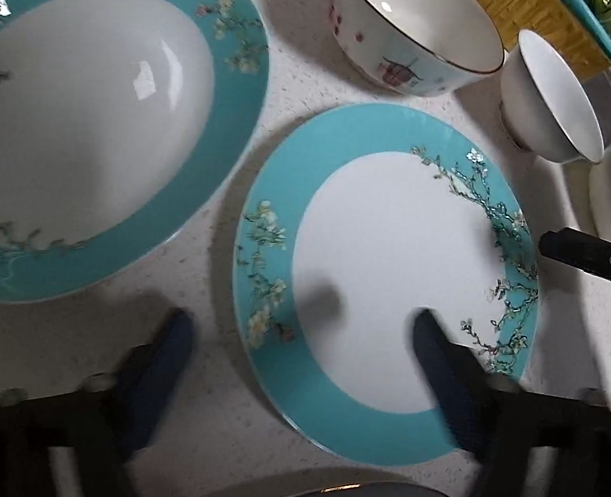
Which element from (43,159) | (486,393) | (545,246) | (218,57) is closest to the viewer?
(486,393)

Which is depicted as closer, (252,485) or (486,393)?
(486,393)

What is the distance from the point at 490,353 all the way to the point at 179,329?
18.8 centimetres

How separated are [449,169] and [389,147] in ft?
0.158

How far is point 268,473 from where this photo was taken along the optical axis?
14.0 cm

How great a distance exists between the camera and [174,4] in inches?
6.07

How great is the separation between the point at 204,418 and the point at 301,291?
76 millimetres

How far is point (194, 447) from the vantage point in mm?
133

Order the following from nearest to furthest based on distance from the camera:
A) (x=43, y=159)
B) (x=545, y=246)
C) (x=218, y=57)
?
1. (x=43, y=159)
2. (x=218, y=57)
3. (x=545, y=246)

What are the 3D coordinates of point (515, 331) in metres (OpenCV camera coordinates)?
(0.144, 0.058, 0.199)

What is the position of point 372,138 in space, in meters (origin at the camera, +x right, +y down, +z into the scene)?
(0.038, -0.062, 0.186)

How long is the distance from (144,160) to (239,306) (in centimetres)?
8.1

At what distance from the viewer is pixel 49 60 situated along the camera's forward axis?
0.426 ft

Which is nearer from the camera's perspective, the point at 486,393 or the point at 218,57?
the point at 486,393

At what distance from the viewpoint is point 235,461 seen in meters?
0.138

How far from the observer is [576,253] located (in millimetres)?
179

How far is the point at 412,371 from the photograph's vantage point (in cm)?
16.9

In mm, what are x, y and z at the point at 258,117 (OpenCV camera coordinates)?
(-21, -57, 141)

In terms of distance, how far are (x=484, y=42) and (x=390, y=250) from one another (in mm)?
171

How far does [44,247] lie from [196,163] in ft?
0.264

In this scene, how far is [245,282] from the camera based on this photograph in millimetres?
139

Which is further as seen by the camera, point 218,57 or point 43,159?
point 218,57

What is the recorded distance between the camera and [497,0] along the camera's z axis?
27.2 centimetres
